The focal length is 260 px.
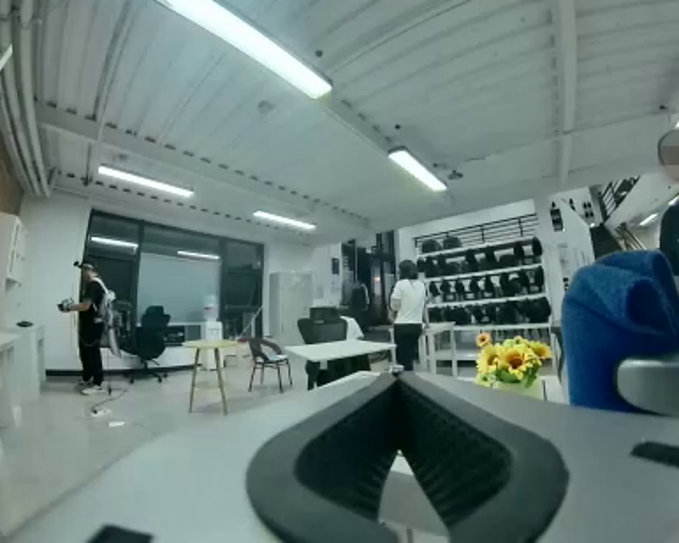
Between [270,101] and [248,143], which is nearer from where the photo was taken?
[270,101]

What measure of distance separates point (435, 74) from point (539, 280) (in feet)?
9.812

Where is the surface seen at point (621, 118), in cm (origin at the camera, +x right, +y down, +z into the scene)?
(284.9, -152.8, 147.5)

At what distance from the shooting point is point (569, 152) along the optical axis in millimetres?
2249

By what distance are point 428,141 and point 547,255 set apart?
254.4 centimetres

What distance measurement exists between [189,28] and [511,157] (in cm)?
372.9

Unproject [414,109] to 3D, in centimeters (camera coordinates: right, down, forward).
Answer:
(67.9, -156.0, 217.8)

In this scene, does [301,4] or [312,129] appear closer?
[301,4]

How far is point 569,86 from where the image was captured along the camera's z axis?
1.320 m

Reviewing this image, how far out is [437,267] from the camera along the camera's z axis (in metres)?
3.994

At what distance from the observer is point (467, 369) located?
3.466 metres

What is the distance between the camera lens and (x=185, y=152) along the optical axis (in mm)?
2864

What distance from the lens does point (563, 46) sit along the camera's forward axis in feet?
3.276

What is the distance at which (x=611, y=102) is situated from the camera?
56.71 inches

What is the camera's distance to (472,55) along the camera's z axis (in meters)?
1.466

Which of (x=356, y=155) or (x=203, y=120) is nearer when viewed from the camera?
(x=203, y=120)

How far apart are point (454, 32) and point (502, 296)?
332.3cm
